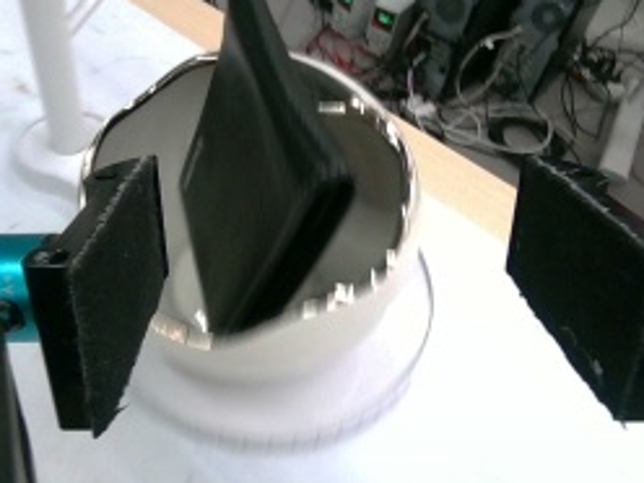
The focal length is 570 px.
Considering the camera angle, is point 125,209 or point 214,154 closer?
point 125,209

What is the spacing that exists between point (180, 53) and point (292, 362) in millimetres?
301

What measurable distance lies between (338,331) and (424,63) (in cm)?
145.1

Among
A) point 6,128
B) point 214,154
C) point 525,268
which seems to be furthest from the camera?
point 6,128

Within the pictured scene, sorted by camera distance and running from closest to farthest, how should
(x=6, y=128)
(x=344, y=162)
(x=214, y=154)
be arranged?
1. (x=344, y=162)
2. (x=214, y=154)
3. (x=6, y=128)

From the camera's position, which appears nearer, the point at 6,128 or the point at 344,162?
the point at 344,162

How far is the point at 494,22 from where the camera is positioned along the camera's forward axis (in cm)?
147.5

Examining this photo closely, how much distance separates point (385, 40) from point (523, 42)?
371mm

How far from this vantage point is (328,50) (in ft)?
5.489

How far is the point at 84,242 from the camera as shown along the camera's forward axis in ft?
0.251

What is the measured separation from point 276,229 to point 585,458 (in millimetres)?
188

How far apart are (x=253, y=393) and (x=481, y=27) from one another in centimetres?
141.7

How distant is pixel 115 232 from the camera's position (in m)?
0.086

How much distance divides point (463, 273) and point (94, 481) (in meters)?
0.210

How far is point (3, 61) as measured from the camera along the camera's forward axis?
0.376m

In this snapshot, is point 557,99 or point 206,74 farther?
point 557,99

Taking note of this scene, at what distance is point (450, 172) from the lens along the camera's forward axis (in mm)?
391

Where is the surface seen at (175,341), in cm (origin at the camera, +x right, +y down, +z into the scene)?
(-4.9, 3.3, 18.7)

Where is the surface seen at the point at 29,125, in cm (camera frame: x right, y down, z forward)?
(-18.1, -7.2, 33.8)

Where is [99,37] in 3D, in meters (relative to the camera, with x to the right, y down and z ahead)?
(-0.168, -0.154, 0.414)

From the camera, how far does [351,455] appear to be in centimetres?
24.2

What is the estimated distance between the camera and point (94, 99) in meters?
0.364

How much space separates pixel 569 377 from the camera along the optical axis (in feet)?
0.940
